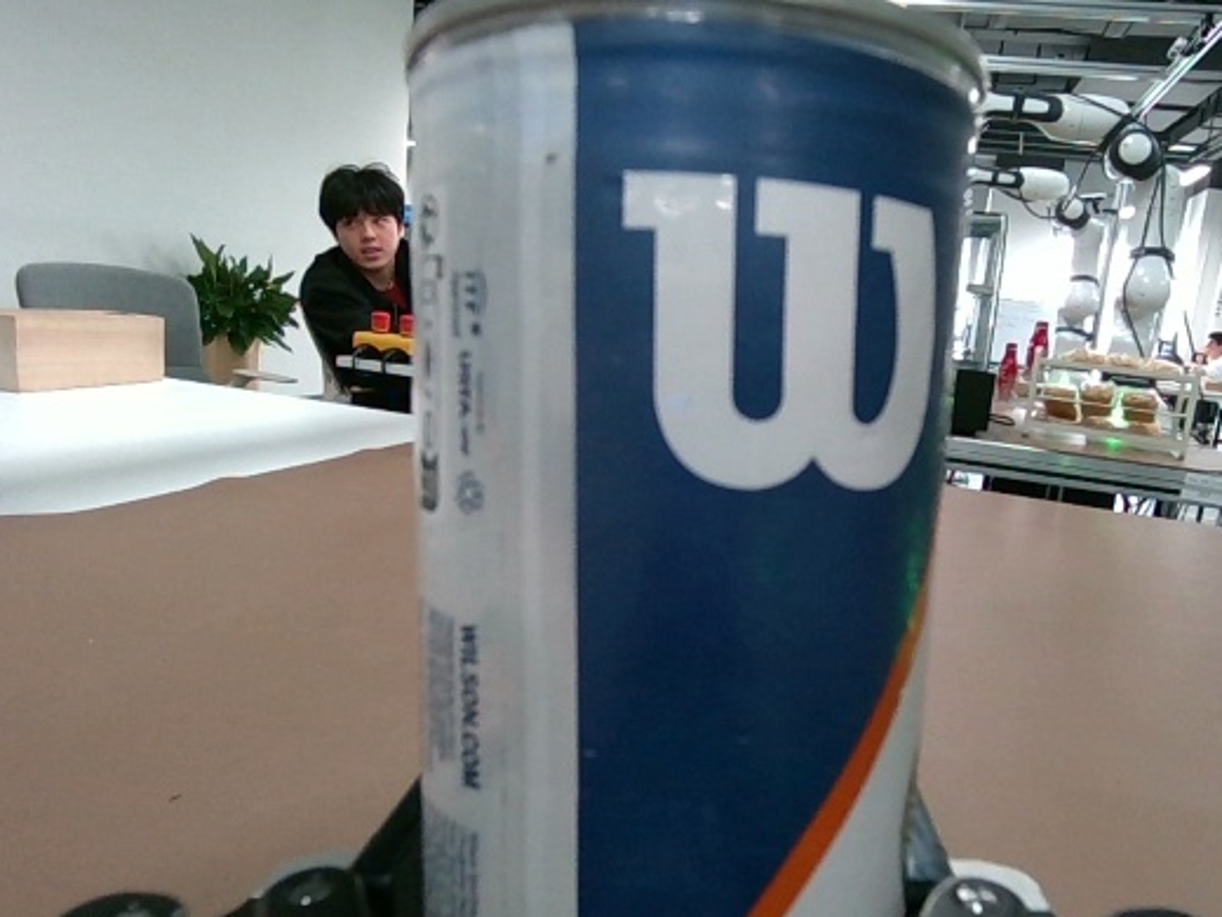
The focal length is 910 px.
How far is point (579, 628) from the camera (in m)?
0.082
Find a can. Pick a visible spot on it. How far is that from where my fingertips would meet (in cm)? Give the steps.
Where the fingertips would meet: at (669, 834), depth ≈ 16.4 cm
Can: at (694, 504), depth ≈ 7.9 cm
Ahead = object depth - fingertip depth = 7.9 - 16.4 = -8.5 cm
Right of the fingertips ≈ 0.8 cm
Down from the fingertips ≈ -6.1 cm
Straight-line distance = sqrt(ahead^2 + right^2 + down^2) = sqrt((-8.5)^2 + 0.8^2 + (-6.1)^2) = 10.5 cm
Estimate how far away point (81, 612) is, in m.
0.456
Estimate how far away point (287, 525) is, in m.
0.646
